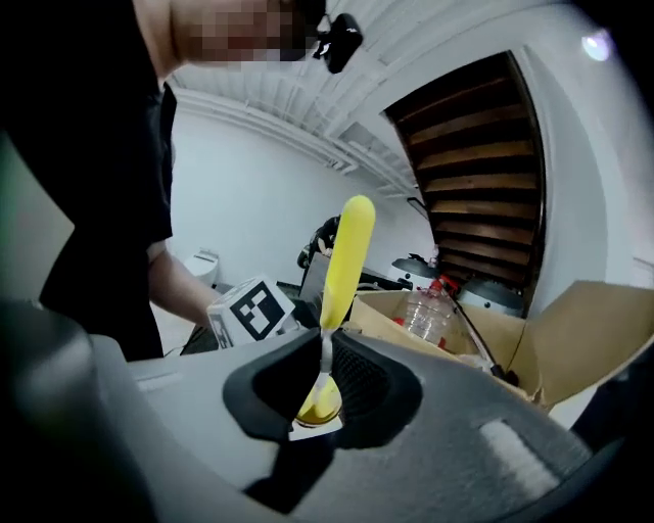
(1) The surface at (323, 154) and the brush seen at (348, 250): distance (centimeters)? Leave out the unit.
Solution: 266.1
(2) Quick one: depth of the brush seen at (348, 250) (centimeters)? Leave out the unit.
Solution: 9.1
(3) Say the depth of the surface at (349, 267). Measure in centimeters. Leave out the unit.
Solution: 9.4
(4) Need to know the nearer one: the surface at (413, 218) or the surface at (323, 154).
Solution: surface at (323, 154)
